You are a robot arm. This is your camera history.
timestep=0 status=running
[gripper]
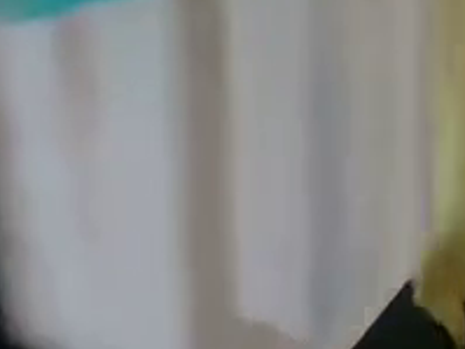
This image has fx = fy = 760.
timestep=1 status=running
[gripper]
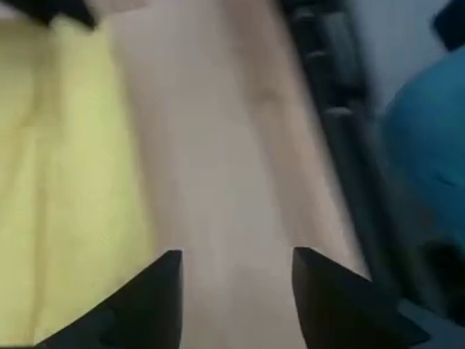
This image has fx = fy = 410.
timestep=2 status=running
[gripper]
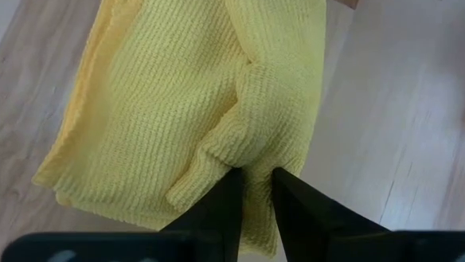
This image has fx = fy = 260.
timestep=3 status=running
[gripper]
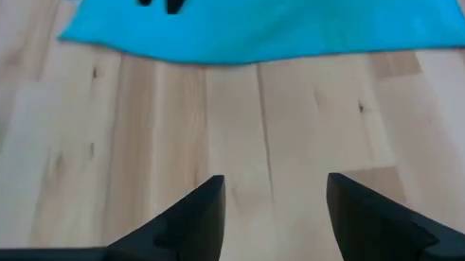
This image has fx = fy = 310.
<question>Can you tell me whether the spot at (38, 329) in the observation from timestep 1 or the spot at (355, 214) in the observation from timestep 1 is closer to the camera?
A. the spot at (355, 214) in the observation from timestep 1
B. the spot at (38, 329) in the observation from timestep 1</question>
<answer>B. the spot at (38, 329) in the observation from timestep 1</answer>
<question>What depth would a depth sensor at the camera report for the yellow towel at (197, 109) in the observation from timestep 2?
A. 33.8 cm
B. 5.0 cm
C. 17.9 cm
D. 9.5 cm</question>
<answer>D. 9.5 cm</answer>
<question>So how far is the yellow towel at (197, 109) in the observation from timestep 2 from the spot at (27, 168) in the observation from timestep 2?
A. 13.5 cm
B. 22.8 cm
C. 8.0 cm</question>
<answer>C. 8.0 cm</answer>
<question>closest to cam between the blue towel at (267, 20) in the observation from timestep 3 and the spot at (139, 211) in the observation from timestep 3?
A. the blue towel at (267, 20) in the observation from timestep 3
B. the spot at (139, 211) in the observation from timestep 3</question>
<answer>B. the spot at (139, 211) in the observation from timestep 3</answer>
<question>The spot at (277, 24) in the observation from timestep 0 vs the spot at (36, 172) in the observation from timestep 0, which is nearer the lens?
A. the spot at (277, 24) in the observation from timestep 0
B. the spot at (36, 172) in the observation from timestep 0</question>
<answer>A. the spot at (277, 24) in the observation from timestep 0</answer>
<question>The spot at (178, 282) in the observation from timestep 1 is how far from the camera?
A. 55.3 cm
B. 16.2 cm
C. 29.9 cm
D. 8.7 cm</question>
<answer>D. 8.7 cm</answer>
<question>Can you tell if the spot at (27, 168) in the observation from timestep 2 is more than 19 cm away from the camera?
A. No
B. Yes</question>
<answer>A. No</answer>
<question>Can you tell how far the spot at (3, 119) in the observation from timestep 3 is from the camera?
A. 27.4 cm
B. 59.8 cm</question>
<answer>A. 27.4 cm</answer>
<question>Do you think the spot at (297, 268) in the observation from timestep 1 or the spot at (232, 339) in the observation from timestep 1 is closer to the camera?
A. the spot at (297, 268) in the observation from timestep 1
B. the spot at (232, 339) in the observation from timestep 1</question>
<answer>A. the spot at (297, 268) in the observation from timestep 1</answer>
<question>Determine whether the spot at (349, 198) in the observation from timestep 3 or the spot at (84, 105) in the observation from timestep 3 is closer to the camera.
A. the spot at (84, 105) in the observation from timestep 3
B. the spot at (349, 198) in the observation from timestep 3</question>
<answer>B. the spot at (349, 198) in the observation from timestep 3</answer>
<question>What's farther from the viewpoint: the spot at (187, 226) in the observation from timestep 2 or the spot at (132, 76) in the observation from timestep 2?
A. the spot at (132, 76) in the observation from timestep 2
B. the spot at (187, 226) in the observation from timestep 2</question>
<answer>A. the spot at (132, 76) in the observation from timestep 2</answer>
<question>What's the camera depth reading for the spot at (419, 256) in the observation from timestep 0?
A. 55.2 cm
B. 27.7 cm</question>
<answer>B. 27.7 cm</answer>
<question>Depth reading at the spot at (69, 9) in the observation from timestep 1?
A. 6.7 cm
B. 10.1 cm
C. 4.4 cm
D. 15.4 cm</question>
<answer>D. 15.4 cm</answer>
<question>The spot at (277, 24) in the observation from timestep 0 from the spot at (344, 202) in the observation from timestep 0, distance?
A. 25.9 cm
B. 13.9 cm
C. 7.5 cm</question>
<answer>C. 7.5 cm</answer>
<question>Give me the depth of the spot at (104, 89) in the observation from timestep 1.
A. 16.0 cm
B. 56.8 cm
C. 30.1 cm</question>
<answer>A. 16.0 cm</answer>
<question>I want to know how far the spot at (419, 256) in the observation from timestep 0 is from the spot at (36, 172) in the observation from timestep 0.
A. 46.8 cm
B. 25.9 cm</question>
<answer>B. 25.9 cm</answer>
